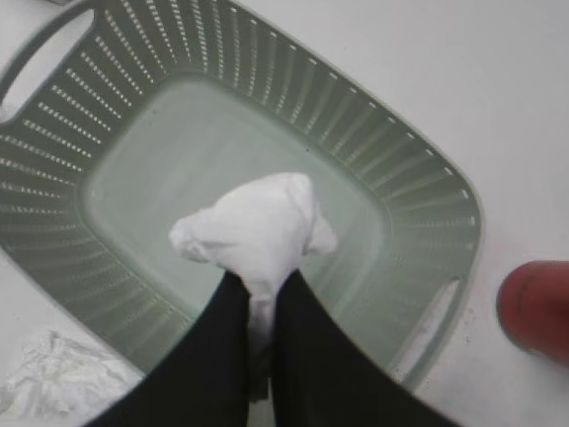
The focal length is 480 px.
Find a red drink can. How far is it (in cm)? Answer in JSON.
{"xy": [542, 308], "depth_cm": 24.0}
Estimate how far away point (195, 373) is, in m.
0.074
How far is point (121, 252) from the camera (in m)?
0.292
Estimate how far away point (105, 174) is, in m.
0.299
